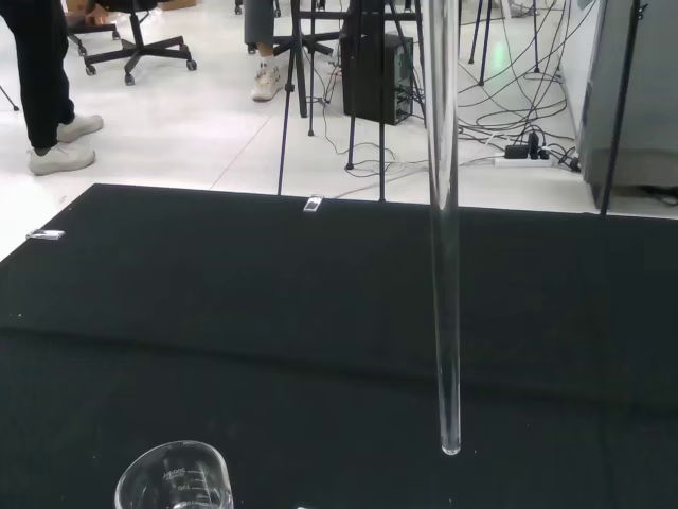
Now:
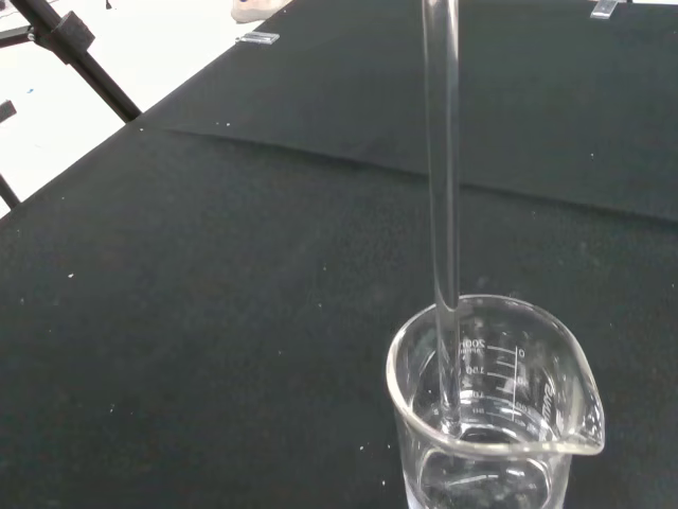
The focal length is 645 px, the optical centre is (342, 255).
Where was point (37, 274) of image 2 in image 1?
out of view
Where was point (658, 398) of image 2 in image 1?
[313, 485]
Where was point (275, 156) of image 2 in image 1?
[61, 341]
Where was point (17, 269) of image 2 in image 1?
out of view
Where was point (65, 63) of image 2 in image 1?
out of view
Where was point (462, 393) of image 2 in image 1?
[175, 504]
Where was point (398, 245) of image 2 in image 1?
[155, 403]
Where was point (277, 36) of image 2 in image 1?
[63, 233]
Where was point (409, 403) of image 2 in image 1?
out of view
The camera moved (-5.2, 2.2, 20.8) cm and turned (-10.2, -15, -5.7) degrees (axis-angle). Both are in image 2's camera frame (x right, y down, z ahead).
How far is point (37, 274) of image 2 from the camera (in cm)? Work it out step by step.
Match in image 1: out of view, so can't triangulate
Depth ≈ 44.5 cm
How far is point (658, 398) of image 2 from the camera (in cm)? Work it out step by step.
Match in image 1: (313, 485)
Lens distortion: small
With the camera's turn undone = (313, 485) rotated by (10.2, 15, 5.7) degrees = (465, 369)
Disparity in x = 465 - 658 = -193 px
Pixels from centre = 465 - 342 = 123 px
Depth = (focal length × move right - pixels from centre × move ahead) / disparity = (645 × (-5.2) - 123 × 20.8) / (-193) = (-3354 - 2558.4) / (-193) = -5912.4 / (-193) = 30.6 cm
